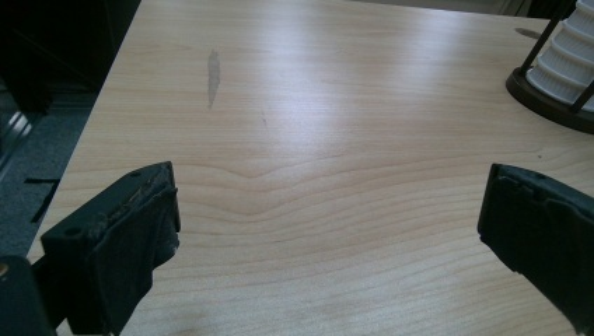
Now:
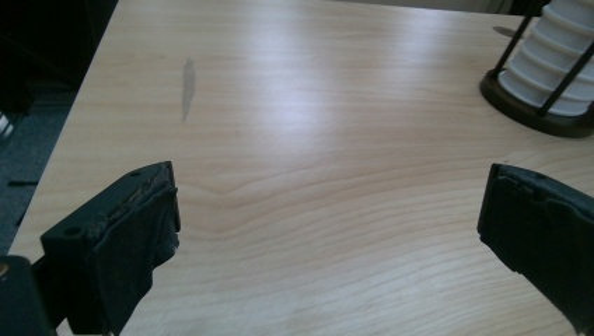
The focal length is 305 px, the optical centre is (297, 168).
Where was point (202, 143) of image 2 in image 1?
[229, 129]
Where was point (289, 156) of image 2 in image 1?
[316, 144]
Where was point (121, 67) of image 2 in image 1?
[146, 57]
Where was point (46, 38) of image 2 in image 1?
[67, 40]
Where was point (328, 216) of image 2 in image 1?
[359, 203]
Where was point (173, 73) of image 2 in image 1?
[197, 63]
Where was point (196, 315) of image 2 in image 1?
[229, 296]
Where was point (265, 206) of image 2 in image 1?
[294, 191]
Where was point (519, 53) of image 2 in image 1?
[549, 49]
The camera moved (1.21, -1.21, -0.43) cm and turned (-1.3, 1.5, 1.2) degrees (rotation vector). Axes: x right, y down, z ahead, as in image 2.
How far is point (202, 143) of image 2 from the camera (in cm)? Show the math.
Same point in image 1: (229, 129)
Lens distortion: small
Without the rotation = (229, 129) rotated by (1.3, -1.5, -1.2) degrees = (219, 123)
Parallax in y = 123 - 143 = -20 px
Pixels from centre = 123 - 168 = -45 px
Depth = (focal length * move down - pixels from centre * move ahead) / parallax = (305 * (-1.21) - (-45) * (-0.43)) / (-20) = (-369.05 - 19.35) / (-20) = -388.4 / (-20) = 19.4 cm
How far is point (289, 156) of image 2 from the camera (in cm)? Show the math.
Same point in image 1: (316, 144)
Lens distortion: small
Without the rotation = (316, 144) rotated by (1.3, -1.5, -1.2) degrees = (307, 137)
Parallax in y = 137 - 156 = -19 px
Pixels from centre = 137 - 168 = -31 px
Depth = (focal length * move down - pixels from centre * move ahead) / parallax = (305 * (-1.21) - (-31) * (-0.43)) / (-19) = (-369.05 - 13.33) / (-19) = -382.38 / (-19) = 20.1 cm
